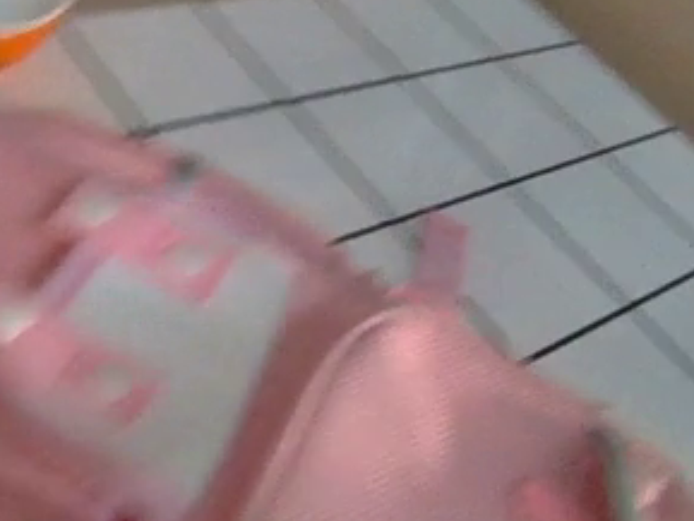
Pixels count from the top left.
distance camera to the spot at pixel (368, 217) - 51.0 cm
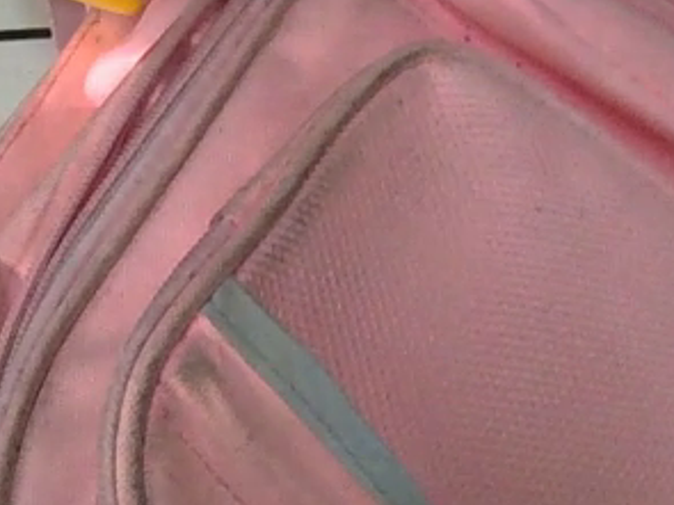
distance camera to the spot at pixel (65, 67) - 23.3 cm
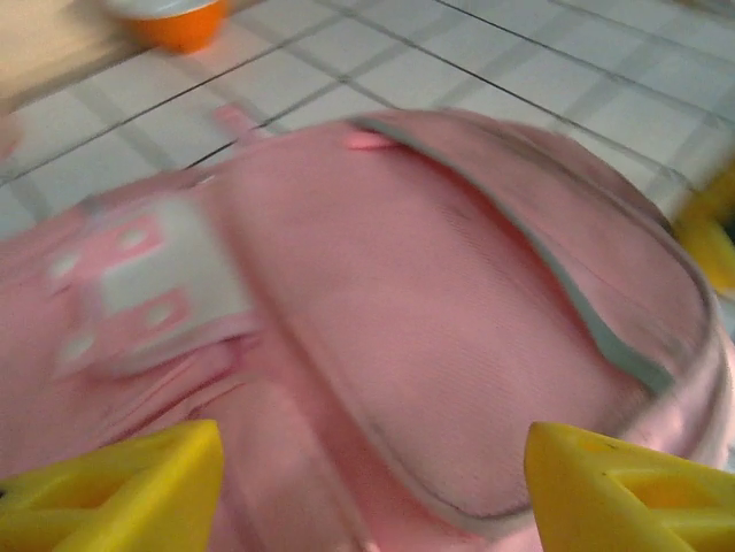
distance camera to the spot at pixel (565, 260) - 18.1 cm
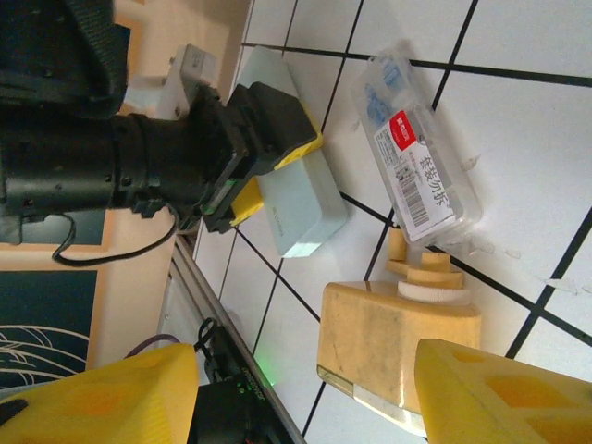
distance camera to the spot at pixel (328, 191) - 27.0 cm
